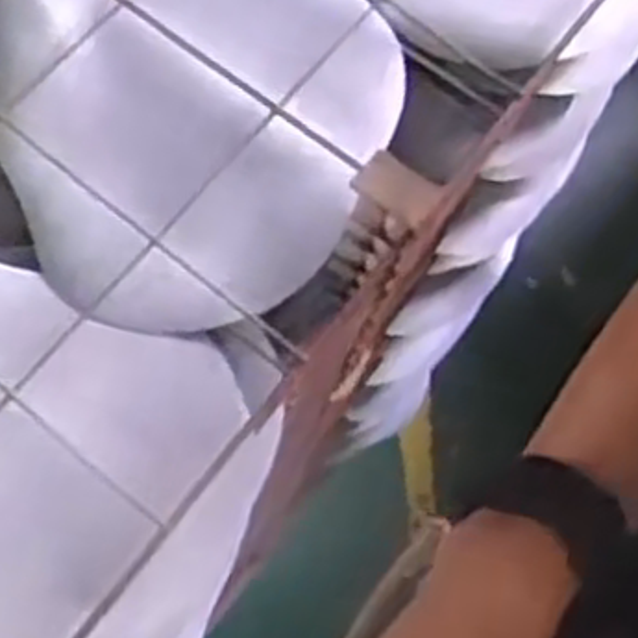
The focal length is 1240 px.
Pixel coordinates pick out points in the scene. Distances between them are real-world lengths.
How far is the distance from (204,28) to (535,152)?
0.226 m

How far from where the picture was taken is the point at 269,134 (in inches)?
25.49

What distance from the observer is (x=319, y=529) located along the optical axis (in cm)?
157.6

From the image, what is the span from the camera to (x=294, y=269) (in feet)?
2.054

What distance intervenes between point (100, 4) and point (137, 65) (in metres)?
0.042

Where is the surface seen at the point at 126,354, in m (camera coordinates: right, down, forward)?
(-0.094, 0.017, 0.607)

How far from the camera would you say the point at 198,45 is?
2.142ft

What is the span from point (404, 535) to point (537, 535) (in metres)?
1.185

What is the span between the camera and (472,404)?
65.73 inches

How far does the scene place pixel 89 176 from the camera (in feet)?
2.020

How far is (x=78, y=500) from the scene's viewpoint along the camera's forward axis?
559mm

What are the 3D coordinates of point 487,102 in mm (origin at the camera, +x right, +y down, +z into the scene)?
(97, -125, 721)

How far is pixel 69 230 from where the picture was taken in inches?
24.19

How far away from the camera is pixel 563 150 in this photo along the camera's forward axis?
2.605ft

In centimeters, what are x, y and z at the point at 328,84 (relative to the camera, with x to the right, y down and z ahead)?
(0.5, -12.9, 67.9)
